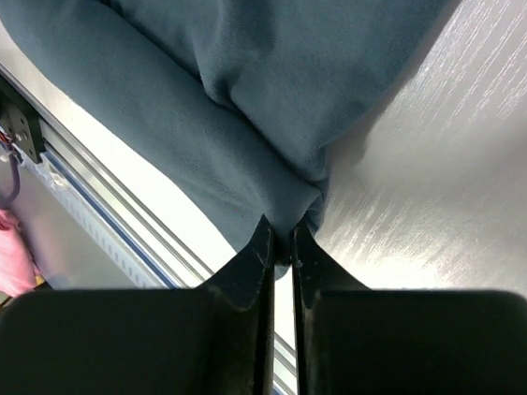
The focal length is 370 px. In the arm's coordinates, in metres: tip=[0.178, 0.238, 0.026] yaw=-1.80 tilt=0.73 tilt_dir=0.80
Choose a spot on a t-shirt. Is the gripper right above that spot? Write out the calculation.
T-shirt: at (206, 133)
Where the gripper would land: (313, 198)
Error right in the picture ≈ -0.039 m
Error up in the picture ≈ 0.029 m
Picture right, in the arm's axes = (cos(yaw), sin(yaw)) = (cos(-1.80), sin(-1.80)) = (-0.227, -0.974)
Picture up, in the arm's axes = (-sin(yaw), cos(yaw)) = (0.974, -0.227)
Move = error right * picture right + error up * picture up = -0.039 * (-0.227, -0.974) + 0.029 * (0.974, -0.227) = (0.037, 0.031) m
Target = tip + move = (0.178, 0.238) + (0.037, 0.031) = (0.215, 0.269) m
Length of the move = sqrt(0.037^2 + 0.031^2) = 0.048 m
Lined up (within 0.02 m)? 0.048 >= 0.02, so no
